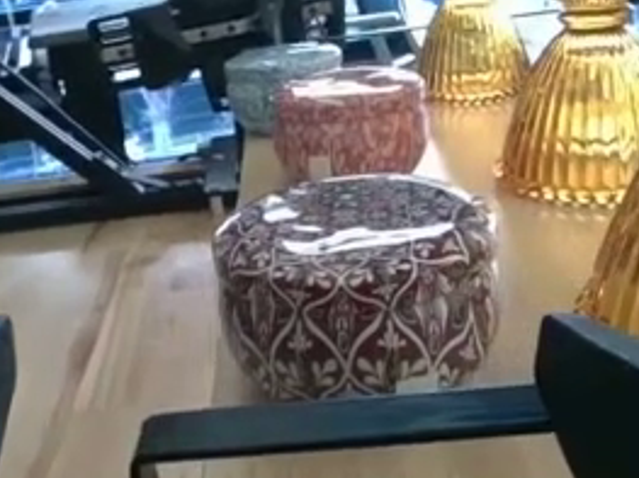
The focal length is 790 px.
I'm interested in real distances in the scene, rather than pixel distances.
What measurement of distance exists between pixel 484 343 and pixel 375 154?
140 millimetres

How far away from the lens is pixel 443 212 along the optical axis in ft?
0.574

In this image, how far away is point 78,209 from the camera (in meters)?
0.761

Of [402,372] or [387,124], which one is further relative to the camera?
[387,124]

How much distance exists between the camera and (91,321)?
0.557m

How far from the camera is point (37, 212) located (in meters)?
0.759

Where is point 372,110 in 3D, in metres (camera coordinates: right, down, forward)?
(0.019, -0.048, 0.296)

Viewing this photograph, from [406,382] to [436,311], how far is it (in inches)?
0.59

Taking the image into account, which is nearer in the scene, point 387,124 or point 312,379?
point 312,379

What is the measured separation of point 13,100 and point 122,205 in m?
0.146

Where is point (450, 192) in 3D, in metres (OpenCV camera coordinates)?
(0.029, -0.011, 0.186)

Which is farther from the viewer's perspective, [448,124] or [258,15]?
[258,15]

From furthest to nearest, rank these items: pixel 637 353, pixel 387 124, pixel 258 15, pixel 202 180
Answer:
pixel 202 180 > pixel 258 15 > pixel 387 124 > pixel 637 353

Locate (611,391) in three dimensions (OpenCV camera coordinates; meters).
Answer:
(0.033, 0.017, 0.096)

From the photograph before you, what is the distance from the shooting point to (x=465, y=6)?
0.445 meters

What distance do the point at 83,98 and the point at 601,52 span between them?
0.972 m

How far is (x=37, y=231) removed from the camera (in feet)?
2.459

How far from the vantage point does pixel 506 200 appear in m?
0.294

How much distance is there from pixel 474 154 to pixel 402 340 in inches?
8.25

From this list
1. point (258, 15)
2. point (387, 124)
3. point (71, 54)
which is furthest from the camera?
point (71, 54)

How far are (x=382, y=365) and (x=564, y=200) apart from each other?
15.1 cm

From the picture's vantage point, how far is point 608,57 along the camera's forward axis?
284 mm

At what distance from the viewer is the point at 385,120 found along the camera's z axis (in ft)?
0.980
